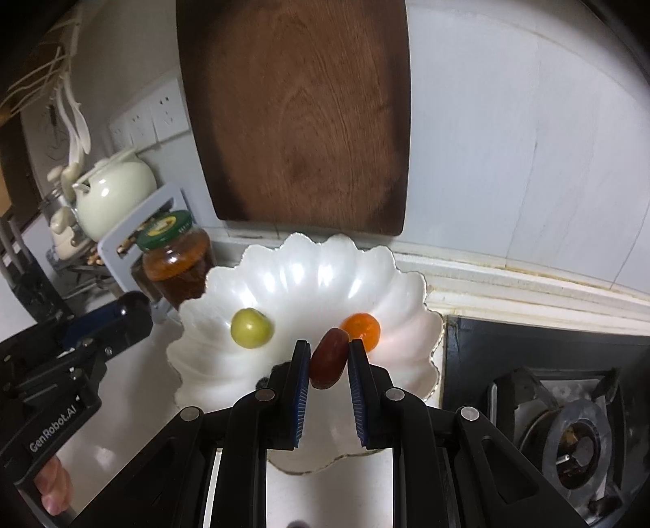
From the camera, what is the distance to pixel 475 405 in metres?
0.204

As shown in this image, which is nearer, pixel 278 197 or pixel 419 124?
pixel 419 124

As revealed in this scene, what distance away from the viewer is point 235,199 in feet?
1.011

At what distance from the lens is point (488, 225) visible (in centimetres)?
25.7

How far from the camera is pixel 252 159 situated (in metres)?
0.261

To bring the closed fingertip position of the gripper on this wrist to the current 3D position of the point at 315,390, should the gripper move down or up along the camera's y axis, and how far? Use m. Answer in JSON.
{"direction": "down", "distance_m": 0.078}

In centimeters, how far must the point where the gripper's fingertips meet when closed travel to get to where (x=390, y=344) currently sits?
15.3

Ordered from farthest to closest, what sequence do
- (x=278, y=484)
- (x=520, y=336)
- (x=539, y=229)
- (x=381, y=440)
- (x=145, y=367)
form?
(x=145, y=367), (x=520, y=336), (x=539, y=229), (x=278, y=484), (x=381, y=440)

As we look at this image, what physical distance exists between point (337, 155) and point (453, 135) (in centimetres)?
12.4

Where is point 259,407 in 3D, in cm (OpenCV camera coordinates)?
(-2.2, 4.1, 7.1)

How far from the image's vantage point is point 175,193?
336mm

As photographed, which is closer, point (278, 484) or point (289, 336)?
point (278, 484)

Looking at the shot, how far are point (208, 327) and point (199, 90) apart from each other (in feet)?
0.962

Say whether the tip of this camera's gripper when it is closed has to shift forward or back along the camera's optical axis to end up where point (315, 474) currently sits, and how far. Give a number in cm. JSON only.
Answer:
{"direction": "forward", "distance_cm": 5.2}

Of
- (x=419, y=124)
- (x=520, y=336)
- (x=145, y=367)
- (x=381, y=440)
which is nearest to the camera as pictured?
(x=381, y=440)

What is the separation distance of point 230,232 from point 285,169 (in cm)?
19.2

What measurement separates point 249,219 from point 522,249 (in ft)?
1.227

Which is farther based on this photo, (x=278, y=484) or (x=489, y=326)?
(x=489, y=326)

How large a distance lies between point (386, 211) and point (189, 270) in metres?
0.240

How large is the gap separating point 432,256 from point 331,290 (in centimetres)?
14.4

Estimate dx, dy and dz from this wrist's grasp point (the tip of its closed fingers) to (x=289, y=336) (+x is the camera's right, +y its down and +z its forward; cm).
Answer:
(-4.8, 3.2, 16.4)

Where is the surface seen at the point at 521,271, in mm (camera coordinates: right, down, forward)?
(273, -11, 278)

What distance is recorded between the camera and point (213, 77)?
0.633ft

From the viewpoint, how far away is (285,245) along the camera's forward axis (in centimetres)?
33.4

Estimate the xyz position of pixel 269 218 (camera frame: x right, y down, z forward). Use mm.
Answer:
(-77, -79, 314)

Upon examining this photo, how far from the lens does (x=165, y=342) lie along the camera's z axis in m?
0.306

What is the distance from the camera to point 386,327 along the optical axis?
0.919 feet
